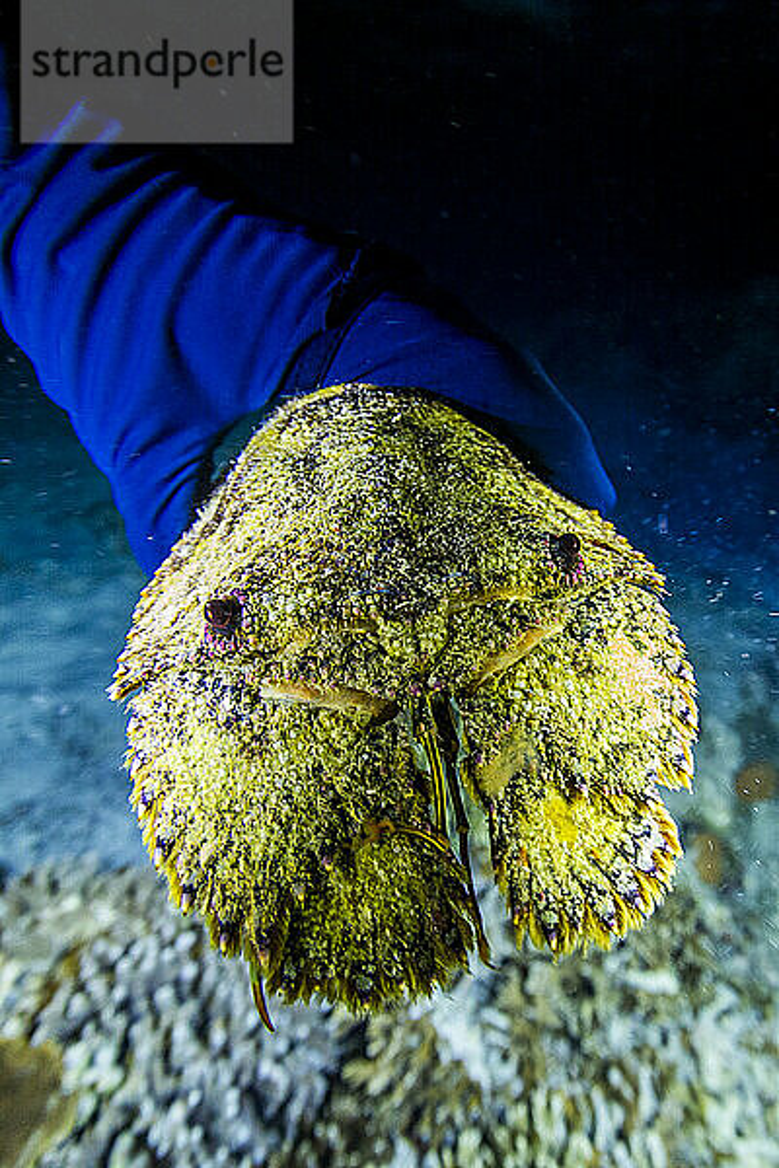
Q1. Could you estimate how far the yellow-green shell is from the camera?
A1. 0.143 m

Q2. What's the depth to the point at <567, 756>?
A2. 0.141 m

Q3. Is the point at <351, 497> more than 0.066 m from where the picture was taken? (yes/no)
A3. yes

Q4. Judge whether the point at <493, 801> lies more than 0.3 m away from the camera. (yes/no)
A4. no

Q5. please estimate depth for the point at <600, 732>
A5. 0.143 m

